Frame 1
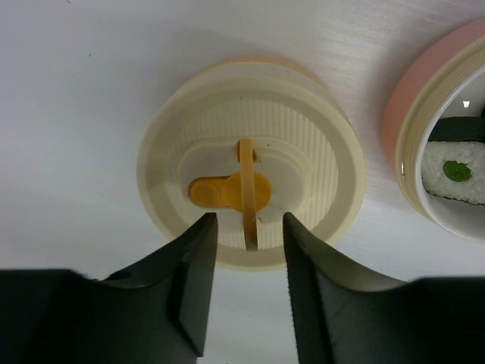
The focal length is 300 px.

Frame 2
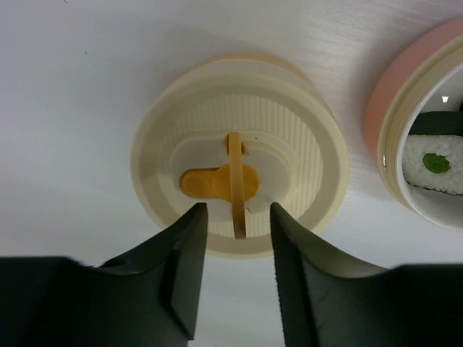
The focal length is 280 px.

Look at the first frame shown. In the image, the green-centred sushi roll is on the right.
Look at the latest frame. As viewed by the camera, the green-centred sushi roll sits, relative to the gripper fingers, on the right.
